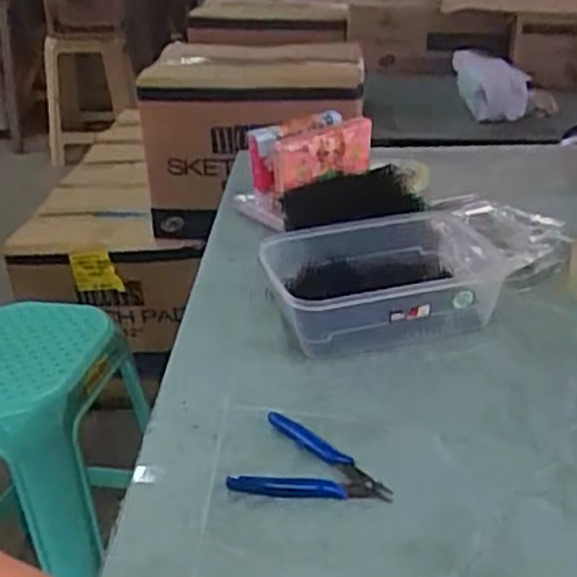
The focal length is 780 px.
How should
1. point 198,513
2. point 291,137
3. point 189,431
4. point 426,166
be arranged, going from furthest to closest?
1. point 426,166
2. point 291,137
3. point 189,431
4. point 198,513

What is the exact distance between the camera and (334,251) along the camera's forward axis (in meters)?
0.885

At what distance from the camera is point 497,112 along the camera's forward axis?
187.5cm

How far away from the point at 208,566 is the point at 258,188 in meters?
0.652

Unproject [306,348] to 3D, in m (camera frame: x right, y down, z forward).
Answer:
(0.017, 0.058, 0.763)

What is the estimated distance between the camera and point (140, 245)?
6.613ft

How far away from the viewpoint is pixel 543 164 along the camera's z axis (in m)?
1.252

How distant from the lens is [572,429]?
0.669 metres

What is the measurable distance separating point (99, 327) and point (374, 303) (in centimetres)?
71.3

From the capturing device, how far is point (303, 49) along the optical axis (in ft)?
7.041

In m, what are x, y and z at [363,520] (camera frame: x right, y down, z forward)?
(0.055, 0.171, 0.578)

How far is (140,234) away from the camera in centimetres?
201.4

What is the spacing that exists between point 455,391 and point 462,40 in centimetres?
185.9

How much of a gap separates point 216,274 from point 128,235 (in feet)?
3.775

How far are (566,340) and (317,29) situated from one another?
6.932 ft

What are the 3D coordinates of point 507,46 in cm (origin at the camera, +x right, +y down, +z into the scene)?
(68.0, -75.2, 237.7)

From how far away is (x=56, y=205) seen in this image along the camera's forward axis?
221.4 cm

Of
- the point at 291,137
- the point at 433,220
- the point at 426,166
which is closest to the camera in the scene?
the point at 433,220

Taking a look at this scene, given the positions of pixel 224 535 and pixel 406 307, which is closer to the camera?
pixel 224 535

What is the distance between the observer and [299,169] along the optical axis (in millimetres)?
1090

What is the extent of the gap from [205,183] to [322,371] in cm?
113.4

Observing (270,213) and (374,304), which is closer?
(374,304)

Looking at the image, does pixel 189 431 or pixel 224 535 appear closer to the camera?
pixel 224 535
